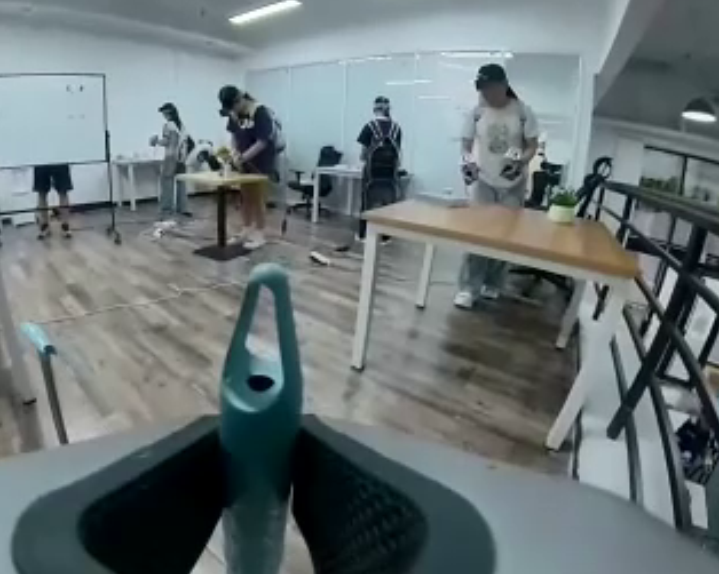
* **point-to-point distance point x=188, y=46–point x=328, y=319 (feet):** 17
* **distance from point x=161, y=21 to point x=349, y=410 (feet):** 18
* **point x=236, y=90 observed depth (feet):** 8
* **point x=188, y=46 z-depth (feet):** 14
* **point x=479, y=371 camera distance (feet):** 6
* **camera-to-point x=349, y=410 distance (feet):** 5
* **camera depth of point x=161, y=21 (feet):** 11
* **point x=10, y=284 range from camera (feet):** 6
